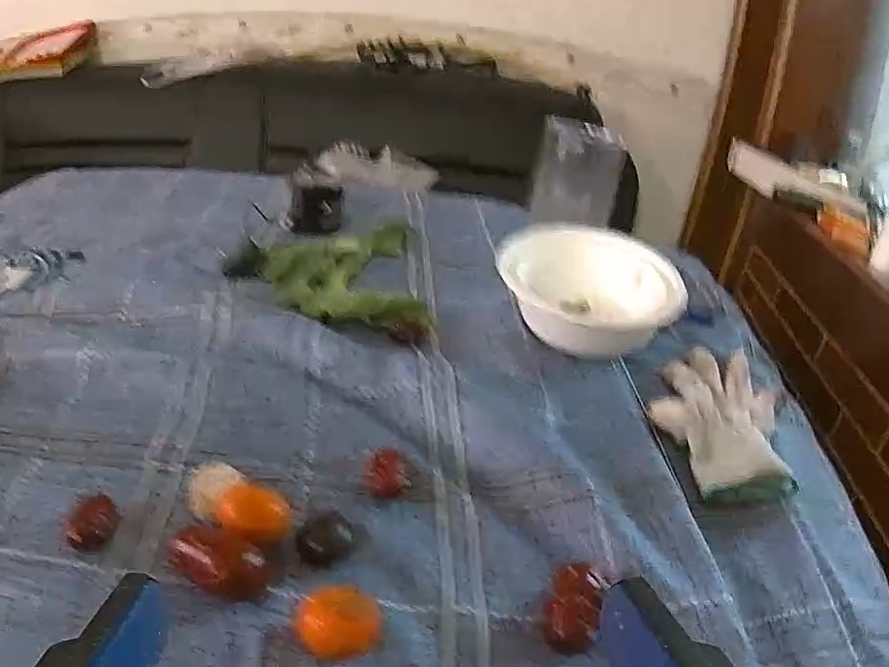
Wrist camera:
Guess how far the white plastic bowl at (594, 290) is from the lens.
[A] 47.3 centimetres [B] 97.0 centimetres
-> A
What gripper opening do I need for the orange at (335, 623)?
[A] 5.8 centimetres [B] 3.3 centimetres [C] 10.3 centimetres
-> B
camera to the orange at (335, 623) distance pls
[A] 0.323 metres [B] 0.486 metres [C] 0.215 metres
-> C
